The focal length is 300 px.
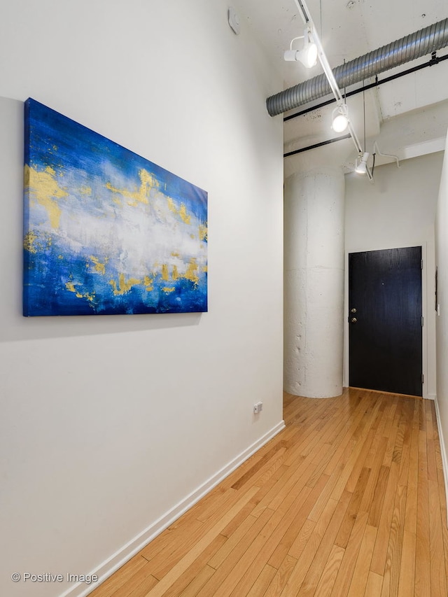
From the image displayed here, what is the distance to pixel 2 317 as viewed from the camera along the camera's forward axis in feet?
3.61

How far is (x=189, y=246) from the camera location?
1.93 metres

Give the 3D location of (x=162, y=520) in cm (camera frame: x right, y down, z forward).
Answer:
(-36, 129, 176)

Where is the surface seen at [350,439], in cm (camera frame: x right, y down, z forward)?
(124, 139, 298)

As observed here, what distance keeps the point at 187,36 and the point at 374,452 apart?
3571 mm

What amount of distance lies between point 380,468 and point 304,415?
47.4 inches

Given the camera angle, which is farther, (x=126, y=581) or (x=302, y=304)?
(x=302, y=304)

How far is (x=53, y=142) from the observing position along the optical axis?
1223 millimetres

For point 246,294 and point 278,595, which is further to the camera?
point 246,294

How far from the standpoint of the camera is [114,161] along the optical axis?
1.48 m

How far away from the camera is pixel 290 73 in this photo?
3.18 metres

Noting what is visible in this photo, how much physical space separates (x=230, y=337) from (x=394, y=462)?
69.0 inches

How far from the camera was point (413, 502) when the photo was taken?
2029mm

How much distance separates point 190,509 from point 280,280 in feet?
7.13

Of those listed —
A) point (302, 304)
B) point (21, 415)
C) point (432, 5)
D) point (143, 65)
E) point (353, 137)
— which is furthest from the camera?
point (302, 304)

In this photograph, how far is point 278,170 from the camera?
3191mm

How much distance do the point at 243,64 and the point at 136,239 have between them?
207cm

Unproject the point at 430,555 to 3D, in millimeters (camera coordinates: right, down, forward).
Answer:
(1101, 1367, 1607)

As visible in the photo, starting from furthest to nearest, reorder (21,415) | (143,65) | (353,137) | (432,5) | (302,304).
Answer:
(302,304) → (353,137) → (432,5) → (143,65) → (21,415)

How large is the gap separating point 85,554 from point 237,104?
3.09 meters

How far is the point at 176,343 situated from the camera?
1.89 metres

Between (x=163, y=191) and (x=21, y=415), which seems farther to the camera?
(x=163, y=191)

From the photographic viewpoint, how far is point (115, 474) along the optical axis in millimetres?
1499
